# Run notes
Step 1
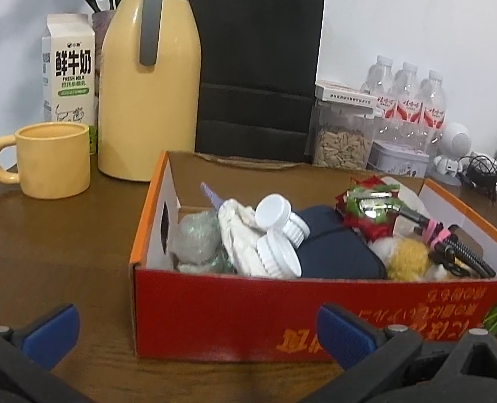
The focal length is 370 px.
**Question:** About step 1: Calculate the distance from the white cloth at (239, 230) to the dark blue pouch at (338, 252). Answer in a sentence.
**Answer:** A string stretched from the white cloth at (239, 230) to the dark blue pouch at (338, 252) would measure 83mm.

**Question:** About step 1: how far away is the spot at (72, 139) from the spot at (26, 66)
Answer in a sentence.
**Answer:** The direct distance between the spot at (26, 66) and the spot at (72, 139) works out to 409mm.

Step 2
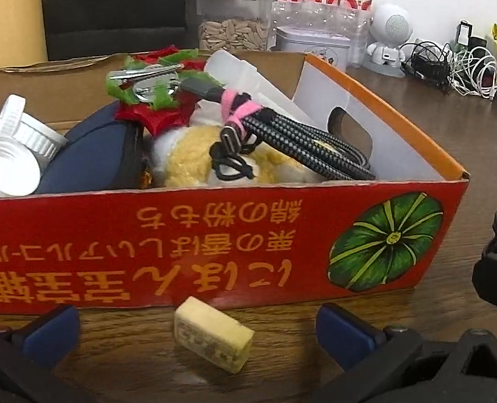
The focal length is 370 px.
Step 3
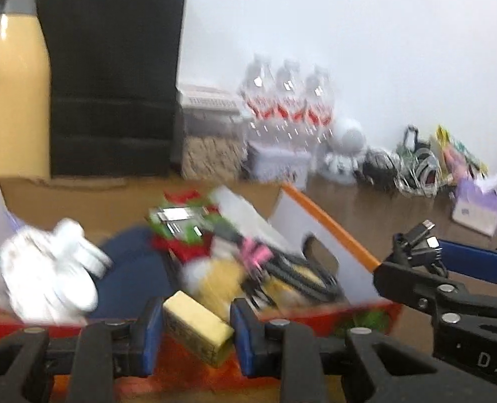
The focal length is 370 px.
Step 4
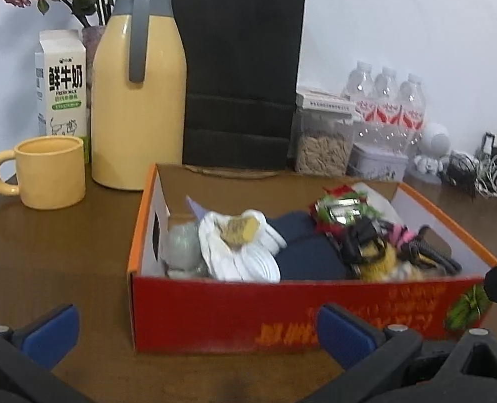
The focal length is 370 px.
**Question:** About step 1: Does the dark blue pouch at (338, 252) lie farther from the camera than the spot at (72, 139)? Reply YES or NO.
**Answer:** NO

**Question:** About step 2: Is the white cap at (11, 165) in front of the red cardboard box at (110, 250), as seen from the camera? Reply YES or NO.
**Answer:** NO

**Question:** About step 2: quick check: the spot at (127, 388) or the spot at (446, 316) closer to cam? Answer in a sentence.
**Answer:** Between the spot at (127, 388) and the spot at (446, 316), the one more in the foreground is the spot at (127, 388).

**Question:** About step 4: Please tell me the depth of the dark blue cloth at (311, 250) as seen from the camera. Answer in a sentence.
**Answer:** The range from the camera to the dark blue cloth at (311, 250) is 333mm.

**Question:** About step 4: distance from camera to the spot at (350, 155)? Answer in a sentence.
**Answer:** The spot at (350, 155) has a depth from the camera of 734mm.

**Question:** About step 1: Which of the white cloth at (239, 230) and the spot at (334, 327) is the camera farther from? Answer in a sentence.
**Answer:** Checking the white cloth at (239, 230) against the spot at (334, 327), the farther from the camera turns out to be the white cloth at (239, 230).

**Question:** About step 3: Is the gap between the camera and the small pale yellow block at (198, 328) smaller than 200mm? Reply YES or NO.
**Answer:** YES

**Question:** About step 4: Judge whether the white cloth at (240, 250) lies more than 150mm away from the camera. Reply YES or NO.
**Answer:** YES

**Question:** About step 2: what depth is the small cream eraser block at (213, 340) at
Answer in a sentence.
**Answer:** The small cream eraser block at (213, 340) sits 136mm from the camera.

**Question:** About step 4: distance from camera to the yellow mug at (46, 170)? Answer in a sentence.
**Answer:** The yellow mug at (46, 170) sits 415mm from the camera.

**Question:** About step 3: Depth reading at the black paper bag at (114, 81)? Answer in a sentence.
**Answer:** Looking through the camera, the black paper bag at (114, 81) is about 541mm away.

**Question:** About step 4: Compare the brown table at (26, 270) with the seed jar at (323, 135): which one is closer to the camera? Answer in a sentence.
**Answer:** Of the brown table at (26, 270) and the seed jar at (323, 135), the camera is closer to the brown table.

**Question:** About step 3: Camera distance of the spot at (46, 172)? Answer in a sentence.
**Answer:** The estimated depth of the spot at (46, 172) from the camera is 479mm.

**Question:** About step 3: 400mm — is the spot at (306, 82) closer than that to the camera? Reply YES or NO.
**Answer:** NO

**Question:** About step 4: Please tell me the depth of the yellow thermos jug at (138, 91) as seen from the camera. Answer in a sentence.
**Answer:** The yellow thermos jug at (138, 91) is at a depth of 467mm.

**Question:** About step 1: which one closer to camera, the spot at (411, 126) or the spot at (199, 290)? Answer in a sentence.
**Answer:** Measured from the camera, the closer of the spot at (411, 126) and the spot at (199, 290) is the spot at (199, 290).

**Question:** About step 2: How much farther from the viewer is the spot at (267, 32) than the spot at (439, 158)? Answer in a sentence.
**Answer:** From the camera, the spot at (267, 32) is more distant than the spot at (439, 158) by 332mm.

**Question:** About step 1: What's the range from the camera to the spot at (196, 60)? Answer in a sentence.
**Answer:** The distance from the camera to the spot at (196, 60) comes out to 477mm.

